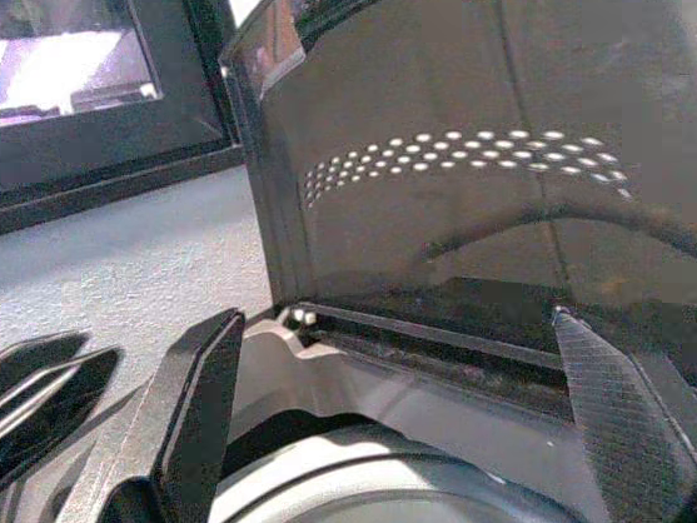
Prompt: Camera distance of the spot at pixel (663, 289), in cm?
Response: 26.1 cm

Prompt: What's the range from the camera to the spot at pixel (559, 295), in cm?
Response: 31.1 cm

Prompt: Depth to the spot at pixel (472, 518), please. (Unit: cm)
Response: 45.0 cm

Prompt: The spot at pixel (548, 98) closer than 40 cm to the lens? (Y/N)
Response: Y

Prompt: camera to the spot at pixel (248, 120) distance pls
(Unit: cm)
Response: 48.9 cm

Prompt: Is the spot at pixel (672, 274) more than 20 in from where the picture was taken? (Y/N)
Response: N

